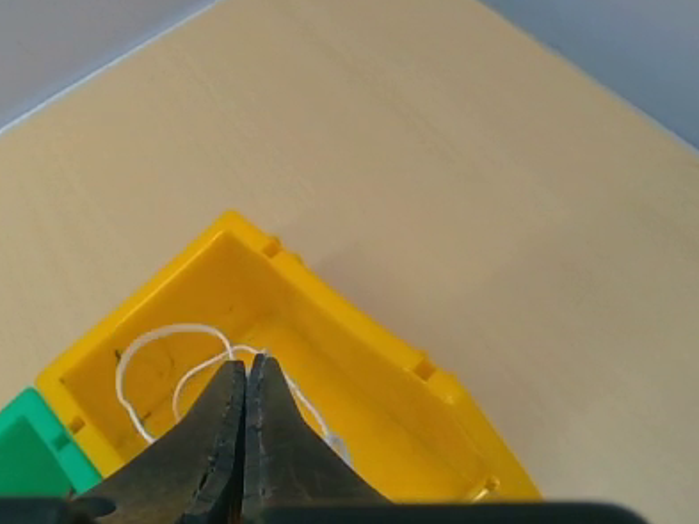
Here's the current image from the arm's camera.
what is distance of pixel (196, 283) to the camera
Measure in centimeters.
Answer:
roughly 31.6 cm
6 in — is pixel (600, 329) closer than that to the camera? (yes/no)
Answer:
no
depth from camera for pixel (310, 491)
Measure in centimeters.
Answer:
roughly 7.9 cm
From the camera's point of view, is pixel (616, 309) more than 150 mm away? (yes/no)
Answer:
yes
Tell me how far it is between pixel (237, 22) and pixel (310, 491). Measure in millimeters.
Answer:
roughly 497 mm
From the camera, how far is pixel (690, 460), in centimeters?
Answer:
roughly 30.8 cm
